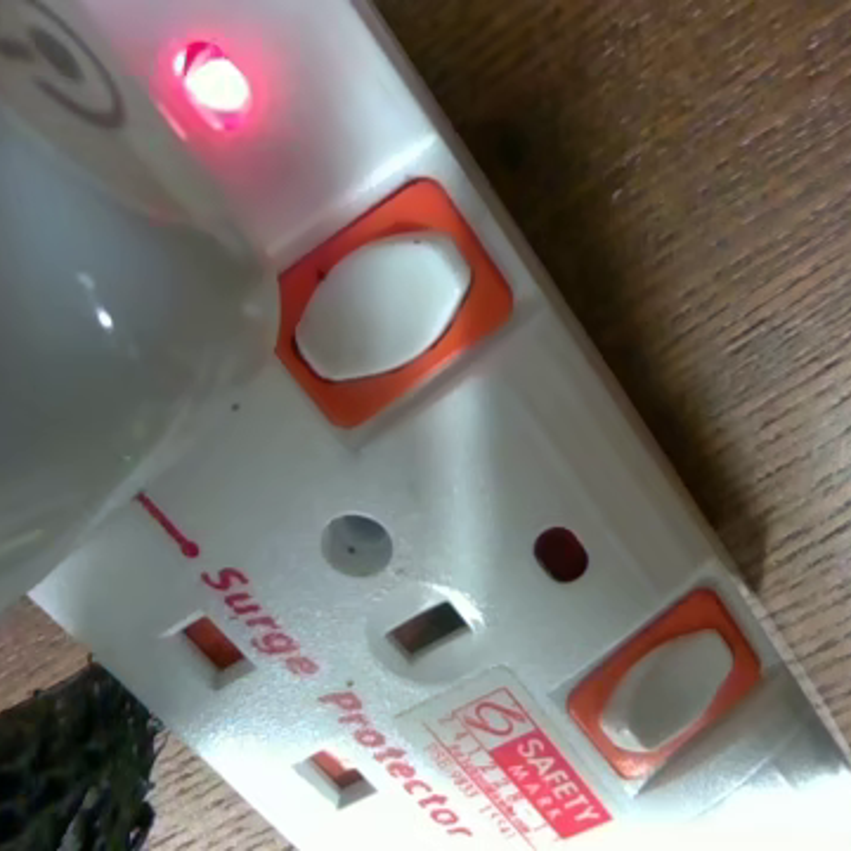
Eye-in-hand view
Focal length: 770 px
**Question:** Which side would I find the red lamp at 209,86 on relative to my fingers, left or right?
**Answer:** left

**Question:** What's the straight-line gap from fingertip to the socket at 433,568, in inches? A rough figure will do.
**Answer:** 1

